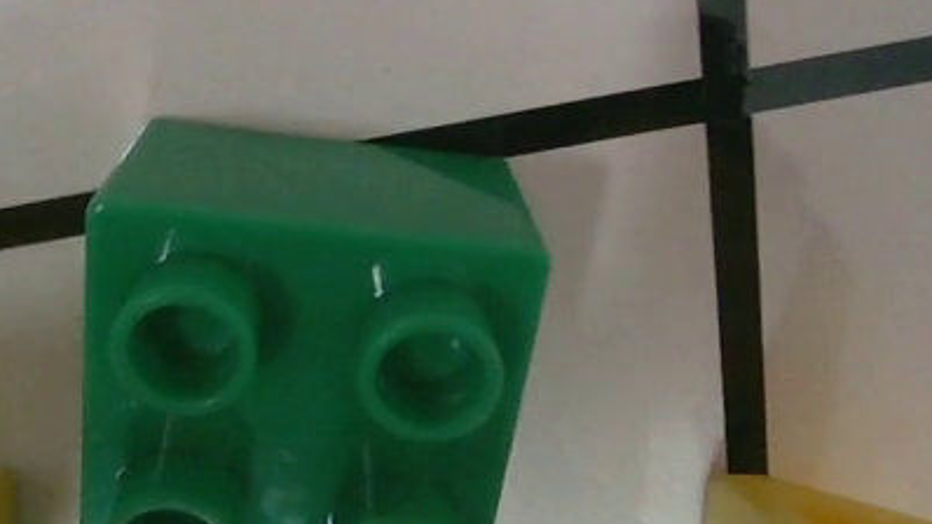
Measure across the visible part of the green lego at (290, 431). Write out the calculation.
Physical span ≈ 3.2 cm
Edges: (85, 427), (511, 436)
Apparent span = √((511 - 85)² + (436 - 427)²) = 426 px
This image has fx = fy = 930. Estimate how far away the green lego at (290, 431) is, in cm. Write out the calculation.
Distance = focal length × physical span / apparent span = 930 × 3.2 / 426 = 7.0 cm
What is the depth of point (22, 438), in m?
0.090
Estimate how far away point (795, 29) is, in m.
0.075
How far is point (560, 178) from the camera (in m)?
0.080
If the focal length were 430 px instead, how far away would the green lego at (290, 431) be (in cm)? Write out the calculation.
Distance = focal length × physical span / apparent span = 430 × 3.2 / 426 = 3.2 cm
